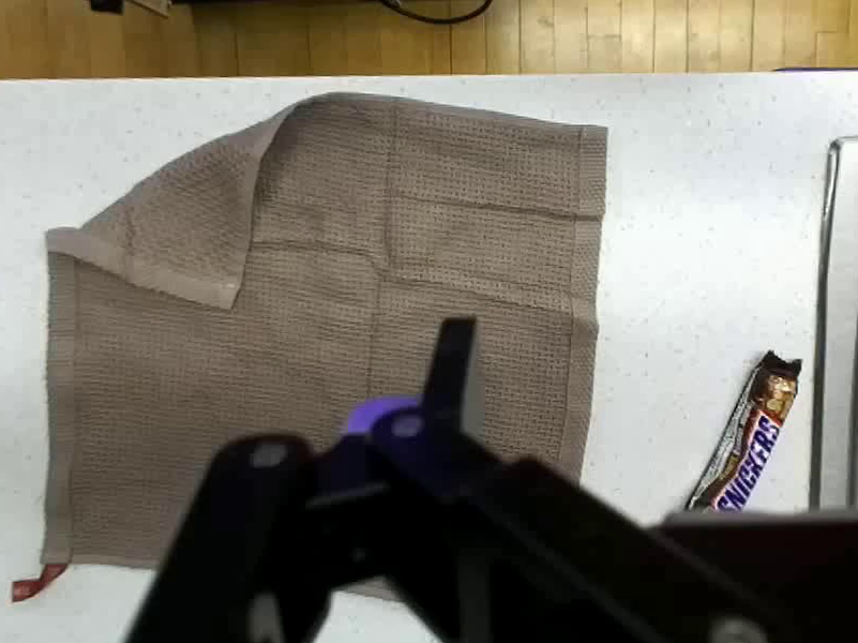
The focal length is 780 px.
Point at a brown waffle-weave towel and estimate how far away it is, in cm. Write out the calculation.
Location: (381, 214)
Edge pixels: (49, 328), (596, 333)
Apparent size = √((596 - 49)² + (333 - 328)²) = 547 px
Actual size ≈ 34.8 cm
Depth = focal length · actual size / apparent size = 780 · 34.8 / 547 = 49.6 cm
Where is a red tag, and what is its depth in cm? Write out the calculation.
Location: (29, 587)
Edge pixels: (12, 594), (66, 566)
Apparent size = √((66 - 12)² + (594 - 566)²) = 61 px
Actual size ≈ 3.9 cm
Depth = focal length · actual size / apparent size = 780 · 3.9 / 61 = 49.9 cm
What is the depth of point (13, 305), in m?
0.490
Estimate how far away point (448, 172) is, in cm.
50.2
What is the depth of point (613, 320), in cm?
53.2
